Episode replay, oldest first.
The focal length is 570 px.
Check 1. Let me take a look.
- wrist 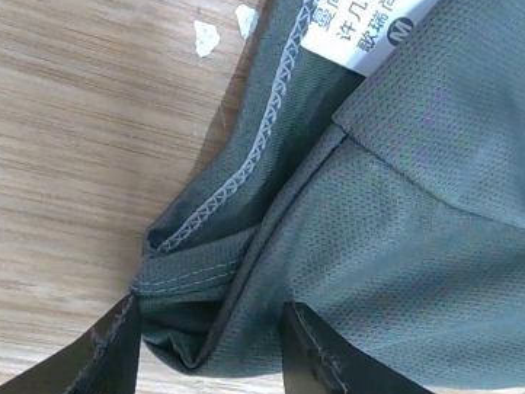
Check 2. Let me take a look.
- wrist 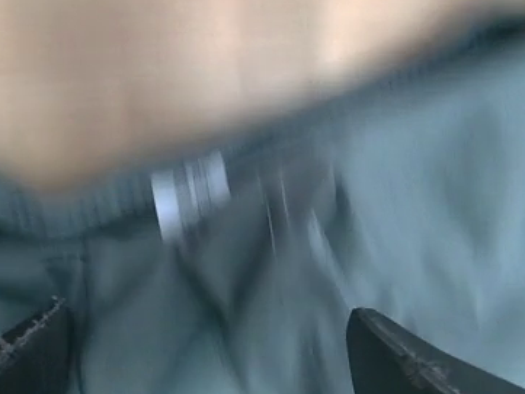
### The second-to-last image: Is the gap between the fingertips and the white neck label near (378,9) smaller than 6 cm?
No

